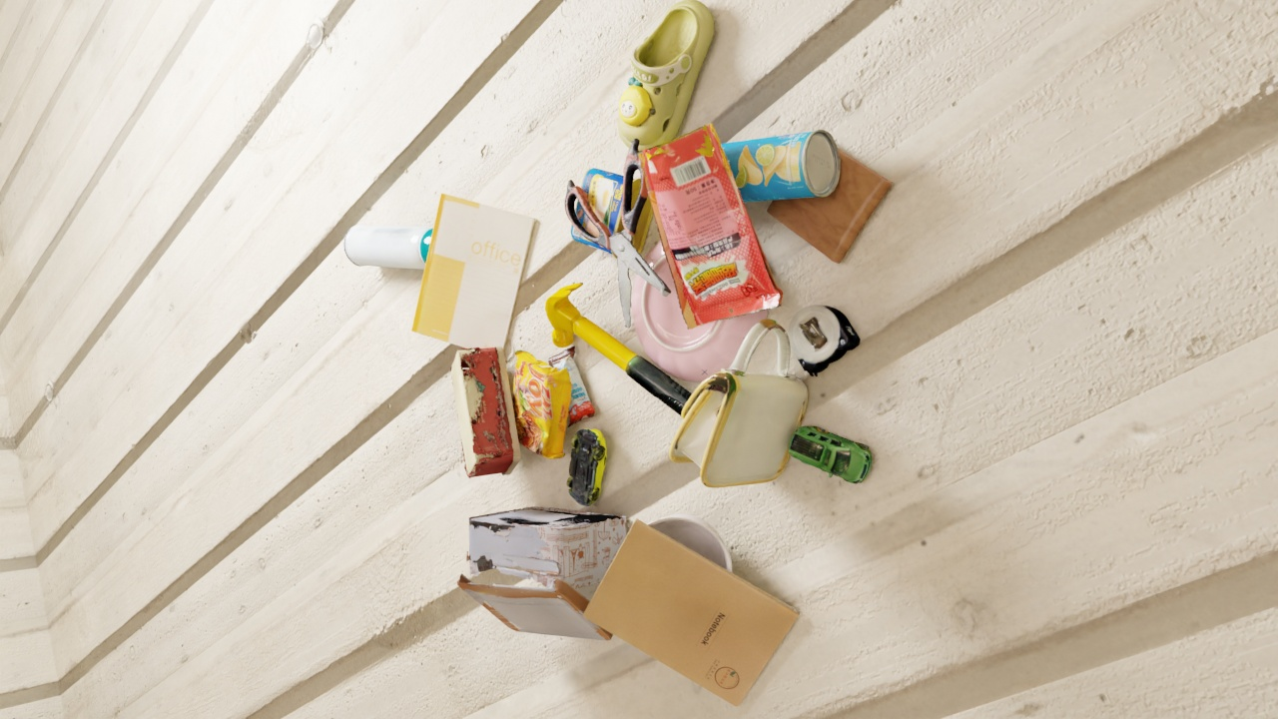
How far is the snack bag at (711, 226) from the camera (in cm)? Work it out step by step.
Opposite edges: (666, 143), (737, 316)
Real span across the line of sight ≈ 20.3 cm
Span in pixels = √((737 − 666)² + (316 − 143)²) = 187 px
Focal length ≈ 920 px
Distance = focal length × real span / span in pixels = 920 × 20.3 / 187 = 99.9 cm
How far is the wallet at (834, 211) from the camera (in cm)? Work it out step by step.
Opposite edges: (859, 160), (801, 238)
Real span across the line of sight ≈ 10.5 cm
Span in pixels = √((859 − 801)² + (238 − 160)²) = 97 px
Distance = focal length × real span / span in pixels = 920 × 10.5 / 97 = 99.6 cm
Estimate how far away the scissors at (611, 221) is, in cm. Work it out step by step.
Opposite edges: (597, 169), (631, 323)
Real span across the line of sight ≈ 18.8 cm
Span in pixels = √((631 − 597)² + (323 − 169)²) = 158 px
Distance = focal length × real span / span in pixels = 920 × 18.8 / 158 = 109.5 cm
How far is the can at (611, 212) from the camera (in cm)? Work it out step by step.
Opposite edges: (566, 210), (651, 210)
Real span across the line of sight ≈ 10.8 cm
Span in pixels = 651 − 566 = 85 px
Distance = focal length × real span / span in pixels = 920 × 10.8 / 85 = 116.9 cm
